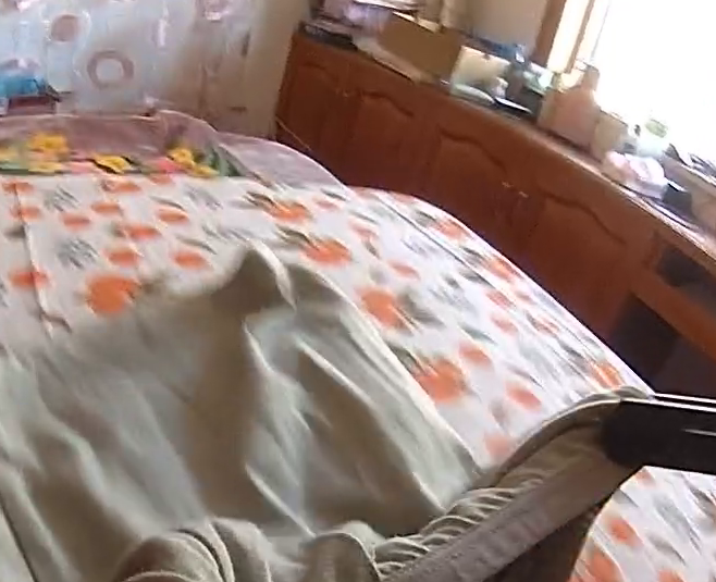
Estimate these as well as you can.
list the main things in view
bed, patterned sheet, beige garment, wooden cabinets, countertop clutter, patterned curtain, window, black gripper jaw
what is distance of the beige pants at (x=186, y=413) to the camera
Reply in plain English.
The camera sees the beige pants at (x=186, y=413) at a depth of 0.244 m.
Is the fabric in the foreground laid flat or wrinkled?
It's wrinkled, with raised folds across it.
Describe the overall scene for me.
A bedroom seen from above a bed with a white sheet printed in orange and grey. A greenish-beige garment with a gathered waistband lies across it, with a black gripper jaw at the right edge holding the band. Behind the bed are brown wooden cabinets with assorted items on top, next to a bright window.
Need to know if pixel (x=372, y=295) is further from the camera than pixel (x=349, y=342).
yep
Which one is closer up, pixel (x=405, y=480) or pixel (x=676, y=90)? Reply in plain English.
Checking pixel (x=405, y=480) against pixel (x=676, y=90), the one with less depth is pixel (x=405, y=480).
